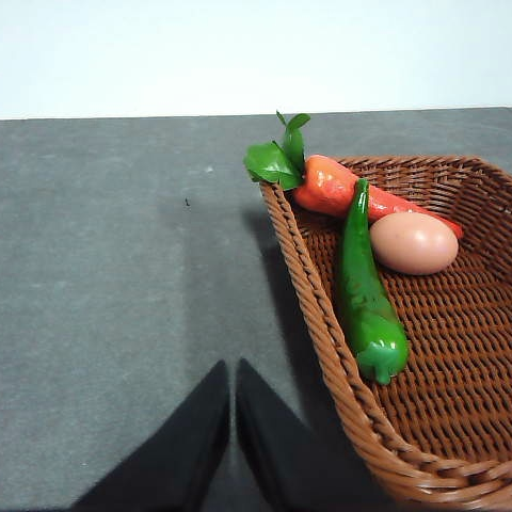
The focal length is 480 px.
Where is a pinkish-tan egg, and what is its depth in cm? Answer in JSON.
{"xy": [412, 244], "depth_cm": 33.2}
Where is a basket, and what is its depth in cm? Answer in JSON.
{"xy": [310, 287], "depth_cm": 25.5}
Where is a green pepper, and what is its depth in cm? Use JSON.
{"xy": [367, 310], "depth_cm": 27.0}
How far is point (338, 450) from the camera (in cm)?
24.4
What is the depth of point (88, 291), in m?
0.35
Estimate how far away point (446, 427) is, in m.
0.25
